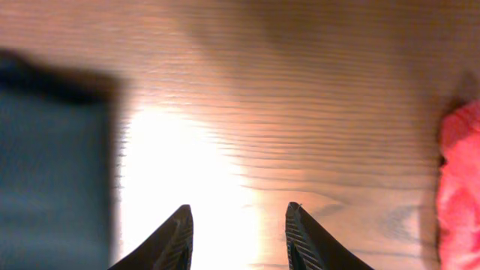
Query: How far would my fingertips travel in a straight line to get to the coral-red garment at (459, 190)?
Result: about 226mm
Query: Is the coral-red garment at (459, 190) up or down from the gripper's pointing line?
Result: down
